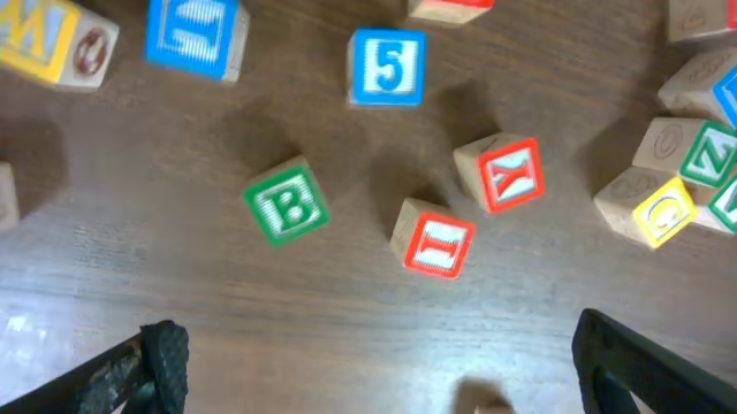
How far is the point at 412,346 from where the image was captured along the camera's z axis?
23.3 centimetres

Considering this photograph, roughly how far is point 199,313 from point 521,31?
0.228 meters

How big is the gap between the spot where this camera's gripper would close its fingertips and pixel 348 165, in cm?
11.6

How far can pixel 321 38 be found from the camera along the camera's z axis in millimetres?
178

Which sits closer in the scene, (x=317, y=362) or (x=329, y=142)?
(x=329, y=142)

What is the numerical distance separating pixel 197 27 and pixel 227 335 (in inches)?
6.26

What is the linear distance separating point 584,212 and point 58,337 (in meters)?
0.305

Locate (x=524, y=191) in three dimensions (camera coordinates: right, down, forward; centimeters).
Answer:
(7.6, -0.8, 18.1)

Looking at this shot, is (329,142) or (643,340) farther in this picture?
(329,142)

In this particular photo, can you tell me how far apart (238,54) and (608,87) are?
19.4 centimetres

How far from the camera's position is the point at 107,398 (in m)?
0.064

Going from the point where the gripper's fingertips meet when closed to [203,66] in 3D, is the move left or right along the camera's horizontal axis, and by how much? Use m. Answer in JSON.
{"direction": "left", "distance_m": 0.064}

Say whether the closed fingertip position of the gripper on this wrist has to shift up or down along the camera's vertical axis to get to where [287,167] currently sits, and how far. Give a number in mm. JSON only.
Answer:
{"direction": "up", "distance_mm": 52}

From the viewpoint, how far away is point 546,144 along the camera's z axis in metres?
0.209

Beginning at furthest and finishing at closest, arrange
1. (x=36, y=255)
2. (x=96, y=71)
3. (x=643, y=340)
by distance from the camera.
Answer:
(x=36, y=255) > (x=96, y=71) > (x=643, y=340)

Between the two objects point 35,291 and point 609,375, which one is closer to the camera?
point 609,375

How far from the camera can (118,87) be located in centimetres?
17.1

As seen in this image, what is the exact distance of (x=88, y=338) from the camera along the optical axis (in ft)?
0.659

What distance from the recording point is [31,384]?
7.99 inches

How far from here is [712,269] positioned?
0.251 metres

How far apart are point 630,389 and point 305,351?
0.603 ft

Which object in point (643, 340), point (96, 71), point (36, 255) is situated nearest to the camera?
point (643, 340)

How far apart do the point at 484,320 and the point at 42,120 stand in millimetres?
257

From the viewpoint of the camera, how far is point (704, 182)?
0.195m

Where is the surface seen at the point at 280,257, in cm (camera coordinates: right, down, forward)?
(-4.8, 2.7, 20.4)

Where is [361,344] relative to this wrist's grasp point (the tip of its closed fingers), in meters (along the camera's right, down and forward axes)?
(-0.004, 0.049, 0.131)

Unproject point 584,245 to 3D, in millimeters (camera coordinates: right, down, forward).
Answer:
(134, 23, 231)
